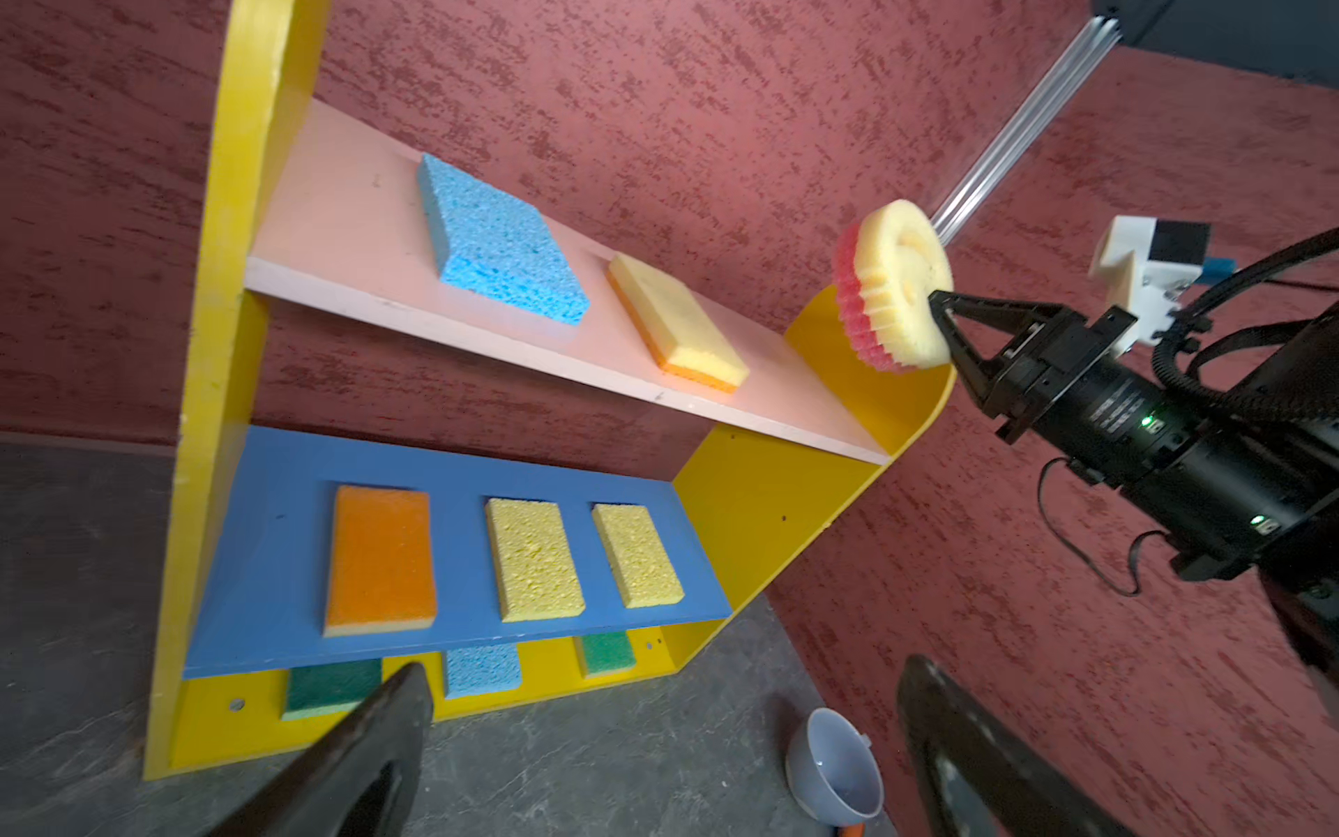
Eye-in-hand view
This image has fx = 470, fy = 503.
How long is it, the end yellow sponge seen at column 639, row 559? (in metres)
0.121 m
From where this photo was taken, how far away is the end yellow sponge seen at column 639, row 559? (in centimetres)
53.3 cm
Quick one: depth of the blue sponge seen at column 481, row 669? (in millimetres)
488 mm
